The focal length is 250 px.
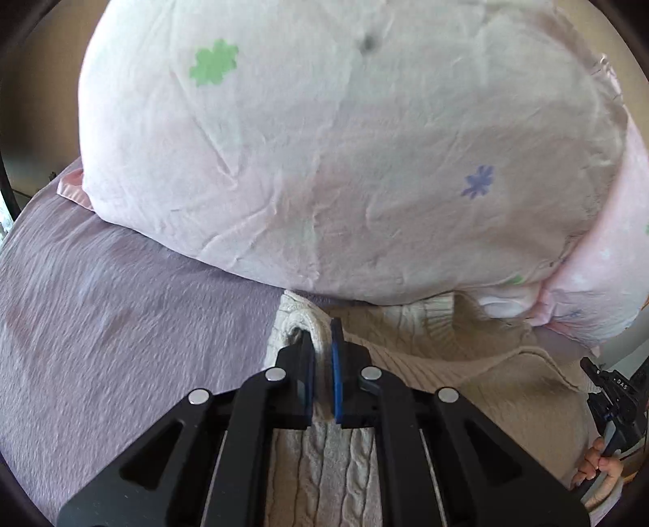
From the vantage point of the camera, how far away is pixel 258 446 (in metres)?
0.05

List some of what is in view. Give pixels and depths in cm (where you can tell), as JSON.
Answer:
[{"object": "cream cable-knit sweater", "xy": [466, 364]}, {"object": "lilac bed sheet", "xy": [121, 323], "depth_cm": 13.0}]

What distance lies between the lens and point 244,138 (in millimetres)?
92

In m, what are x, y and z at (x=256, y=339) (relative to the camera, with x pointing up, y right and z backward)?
(-0.048, -0.045, -0.160)

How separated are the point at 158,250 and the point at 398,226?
174mm

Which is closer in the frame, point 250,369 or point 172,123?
point 172,123

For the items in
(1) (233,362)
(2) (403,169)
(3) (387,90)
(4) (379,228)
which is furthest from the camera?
(1) (233,362)

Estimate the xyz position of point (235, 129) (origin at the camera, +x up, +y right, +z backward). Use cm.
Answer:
(5.9, -3.7, -9.0)

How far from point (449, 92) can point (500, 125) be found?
1.27 inches

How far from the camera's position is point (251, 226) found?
0.12 m

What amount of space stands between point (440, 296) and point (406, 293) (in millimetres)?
32

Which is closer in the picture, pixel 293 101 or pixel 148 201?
pixel 293 101

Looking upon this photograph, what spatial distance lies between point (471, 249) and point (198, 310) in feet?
0.60

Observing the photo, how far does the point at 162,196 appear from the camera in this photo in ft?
0.38

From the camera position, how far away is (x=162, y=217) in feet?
0.42

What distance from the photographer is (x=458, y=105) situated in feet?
0.26

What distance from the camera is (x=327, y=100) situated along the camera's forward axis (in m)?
0.08

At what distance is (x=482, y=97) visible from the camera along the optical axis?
0.248 feet
